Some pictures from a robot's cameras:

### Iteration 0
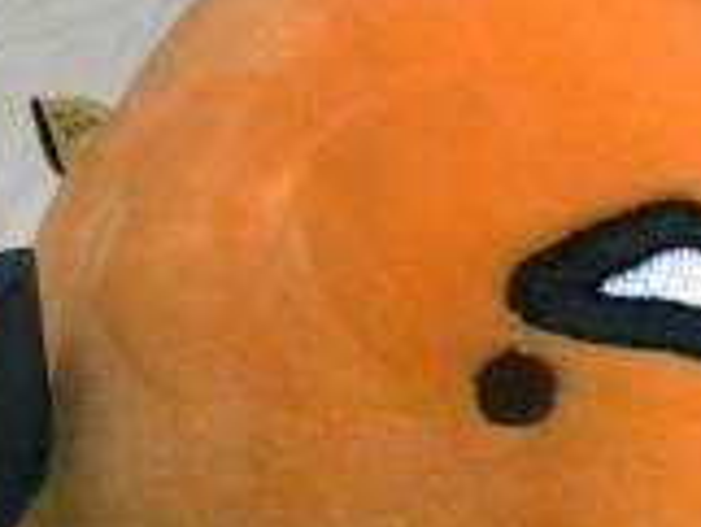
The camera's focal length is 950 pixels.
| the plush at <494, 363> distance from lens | 8.4 centimeters |
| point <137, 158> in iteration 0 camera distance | 10.4 centimeters |

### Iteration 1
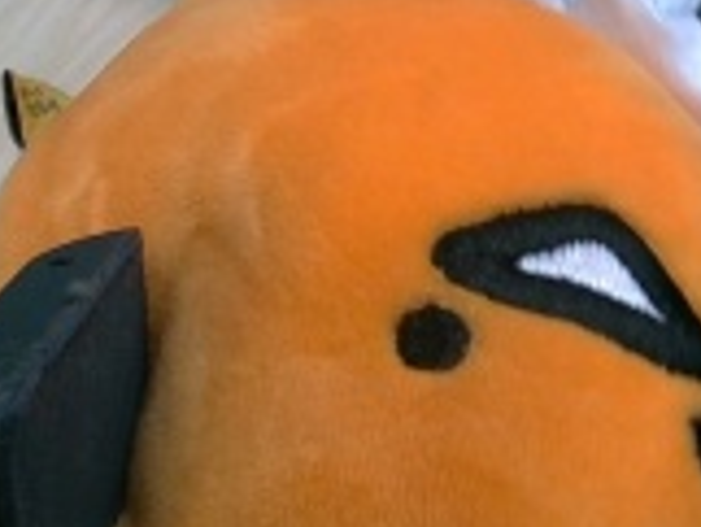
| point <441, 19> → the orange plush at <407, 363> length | 3.9 centimeters |
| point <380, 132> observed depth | 8.9 centimeters |

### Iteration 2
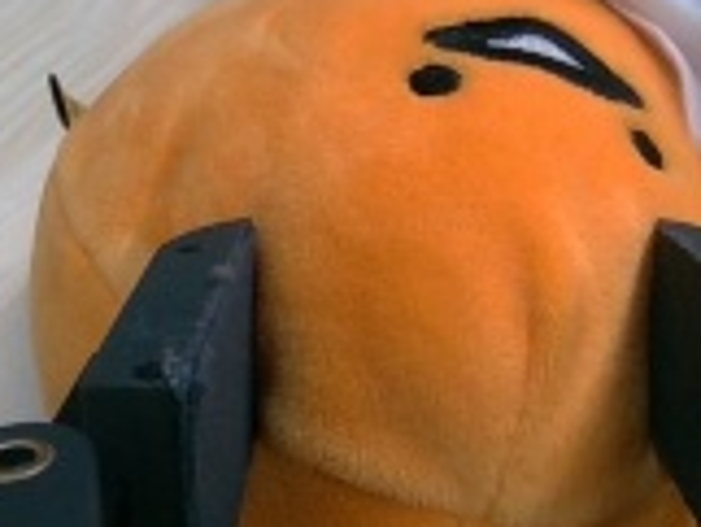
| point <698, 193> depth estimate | 11.3 centimeters |
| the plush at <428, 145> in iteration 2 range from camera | 9.8 centimeters |
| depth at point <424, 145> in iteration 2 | 9.8 centimeters |
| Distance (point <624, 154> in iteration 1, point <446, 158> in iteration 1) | 1.9 centimeters |
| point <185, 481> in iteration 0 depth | 8.7 centimeters |
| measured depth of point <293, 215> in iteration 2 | 9.8 centimeters |
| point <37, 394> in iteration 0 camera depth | 9.1 centimeters |
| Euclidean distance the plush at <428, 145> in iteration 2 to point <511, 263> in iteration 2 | 1.5 centimeters |
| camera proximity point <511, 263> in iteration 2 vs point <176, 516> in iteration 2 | point <176, 516> in iteration 2 |
